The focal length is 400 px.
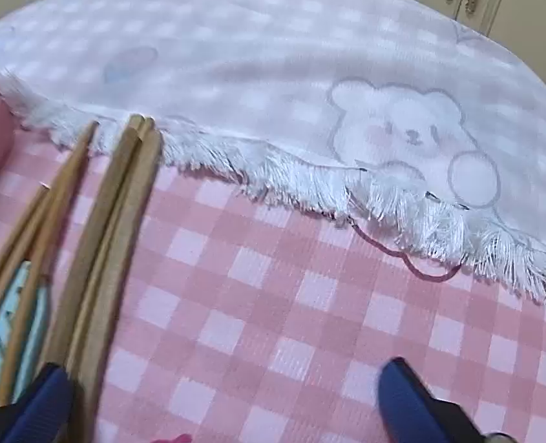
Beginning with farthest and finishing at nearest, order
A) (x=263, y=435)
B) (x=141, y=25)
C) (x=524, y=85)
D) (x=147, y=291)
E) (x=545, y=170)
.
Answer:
(x=141, y=25), (x=524, y=85), (x=545, y=170), (x=147, y=291), (x=263, y=435)

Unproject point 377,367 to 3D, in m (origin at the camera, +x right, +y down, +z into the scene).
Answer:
(0.034, 0.046, 0.119)

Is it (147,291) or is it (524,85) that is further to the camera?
(524,85)

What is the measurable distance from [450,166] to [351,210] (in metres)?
0.053

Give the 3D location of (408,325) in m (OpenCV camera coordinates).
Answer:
(0.046, 0.034, 0.126)

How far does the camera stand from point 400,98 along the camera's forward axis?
0.178 meters

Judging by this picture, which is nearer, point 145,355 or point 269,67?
point 145,355

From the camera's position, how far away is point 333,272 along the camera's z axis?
0.445 feet

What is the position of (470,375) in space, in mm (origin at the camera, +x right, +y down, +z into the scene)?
(68, 50, 117)

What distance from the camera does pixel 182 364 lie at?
119 millimetres

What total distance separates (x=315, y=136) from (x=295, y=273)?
61 mm

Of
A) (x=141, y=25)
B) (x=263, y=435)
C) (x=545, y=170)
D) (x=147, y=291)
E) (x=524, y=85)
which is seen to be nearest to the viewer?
(x=263, y=435)

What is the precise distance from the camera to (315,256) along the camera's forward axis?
139mm

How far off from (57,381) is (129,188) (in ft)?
0.262

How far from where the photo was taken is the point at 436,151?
16.2 cm

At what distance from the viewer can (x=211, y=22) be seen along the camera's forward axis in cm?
21.0

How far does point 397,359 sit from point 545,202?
109 millimetres

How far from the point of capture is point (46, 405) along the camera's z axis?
0.274 ft

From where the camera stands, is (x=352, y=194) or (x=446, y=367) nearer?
(x=446, y=367)

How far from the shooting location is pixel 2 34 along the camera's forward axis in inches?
8.94

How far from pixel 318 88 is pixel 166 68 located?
0.076 metres

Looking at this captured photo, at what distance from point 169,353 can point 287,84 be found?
0.129 meters

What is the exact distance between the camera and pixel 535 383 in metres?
0.113
